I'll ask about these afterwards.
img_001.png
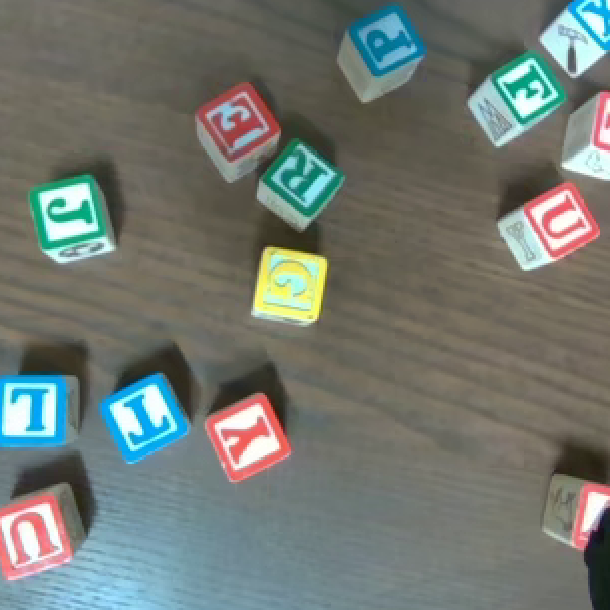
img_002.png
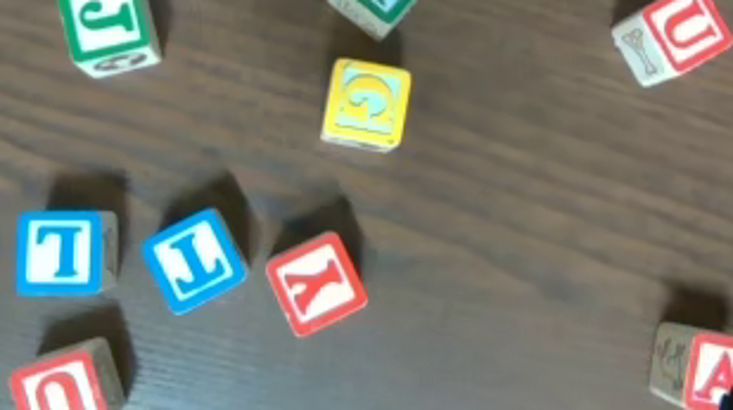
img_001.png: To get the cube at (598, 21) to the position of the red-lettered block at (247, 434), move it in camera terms 0.17 m left, 0.20 m down and 0.03 m back.
